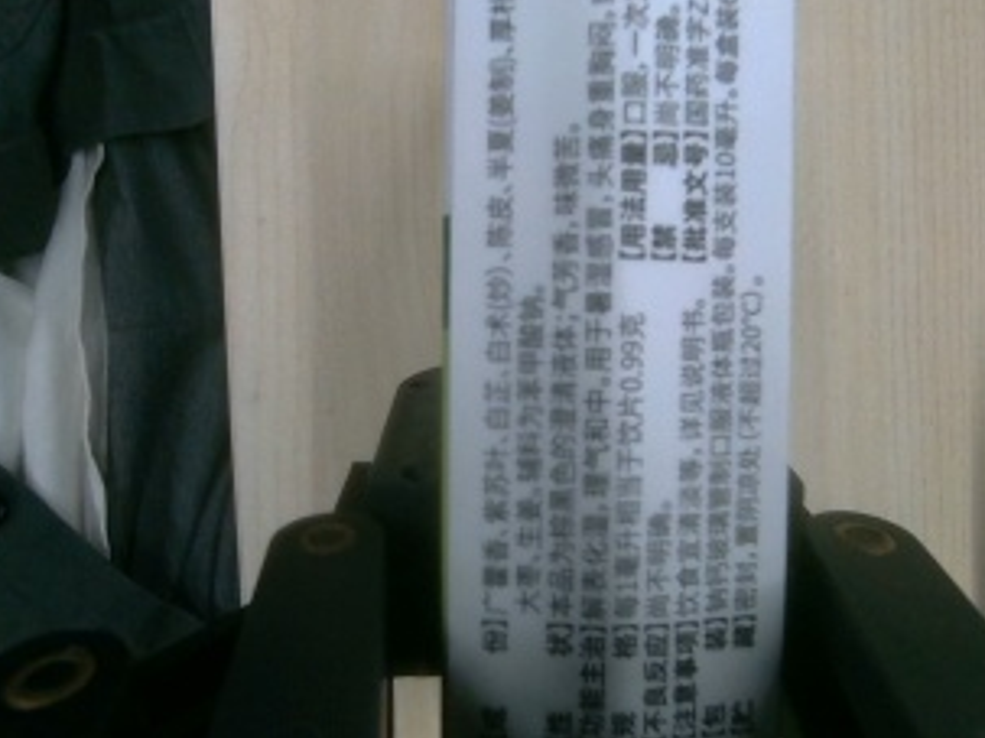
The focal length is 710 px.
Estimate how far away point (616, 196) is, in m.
0.064
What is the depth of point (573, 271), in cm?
6.4
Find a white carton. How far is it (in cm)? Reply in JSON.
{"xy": [612, 277], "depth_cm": 6.4}
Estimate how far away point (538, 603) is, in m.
0.066
